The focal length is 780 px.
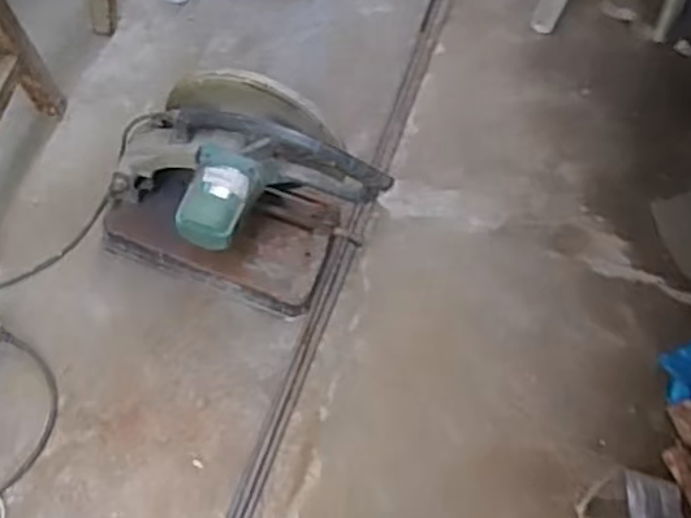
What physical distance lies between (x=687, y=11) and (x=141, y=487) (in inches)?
66.46

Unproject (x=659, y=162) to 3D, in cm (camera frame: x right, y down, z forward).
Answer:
(66.6, -21.6, 175.7)

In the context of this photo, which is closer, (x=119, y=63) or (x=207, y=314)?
(x=207, y=314)

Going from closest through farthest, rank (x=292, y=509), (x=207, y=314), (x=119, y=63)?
(x=292, y=509) < (x=207, y=314) < (x=119, y=63)

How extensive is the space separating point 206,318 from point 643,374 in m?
0.83

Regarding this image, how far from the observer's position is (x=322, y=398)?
1458mm

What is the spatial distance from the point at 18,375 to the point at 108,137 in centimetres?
57.5

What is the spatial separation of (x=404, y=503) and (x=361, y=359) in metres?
0.26

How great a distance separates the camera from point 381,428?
1.43 meters

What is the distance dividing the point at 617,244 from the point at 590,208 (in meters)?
0.09

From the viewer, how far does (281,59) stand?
184.2cm

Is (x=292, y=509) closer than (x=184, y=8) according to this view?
Yes

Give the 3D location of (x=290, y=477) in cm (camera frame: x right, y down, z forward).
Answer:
(-10.3, 37.7, 138.7)

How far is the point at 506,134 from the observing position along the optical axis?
5.935 feet

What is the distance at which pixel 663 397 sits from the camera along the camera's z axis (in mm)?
1538

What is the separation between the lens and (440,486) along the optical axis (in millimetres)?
1389

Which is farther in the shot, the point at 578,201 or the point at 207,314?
the point at 578,201

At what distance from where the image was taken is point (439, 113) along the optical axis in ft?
5.96

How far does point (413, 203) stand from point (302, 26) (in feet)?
1.87

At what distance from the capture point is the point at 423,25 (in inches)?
76.85

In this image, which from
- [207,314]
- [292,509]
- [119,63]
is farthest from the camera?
[119,63]

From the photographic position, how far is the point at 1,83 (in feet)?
4.44

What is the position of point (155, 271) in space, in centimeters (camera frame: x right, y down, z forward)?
(-38.3, 2.3, 151.6)
